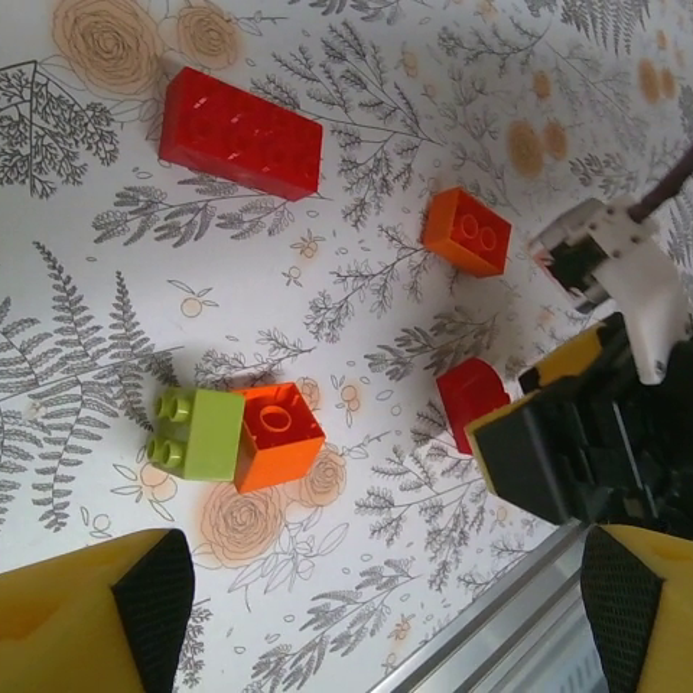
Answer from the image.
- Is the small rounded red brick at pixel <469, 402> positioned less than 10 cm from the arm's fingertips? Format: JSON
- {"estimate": false}
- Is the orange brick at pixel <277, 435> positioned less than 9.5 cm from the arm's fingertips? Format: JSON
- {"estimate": false}
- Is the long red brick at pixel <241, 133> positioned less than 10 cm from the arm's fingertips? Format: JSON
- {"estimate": false}
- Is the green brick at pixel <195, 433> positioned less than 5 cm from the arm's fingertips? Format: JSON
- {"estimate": false}
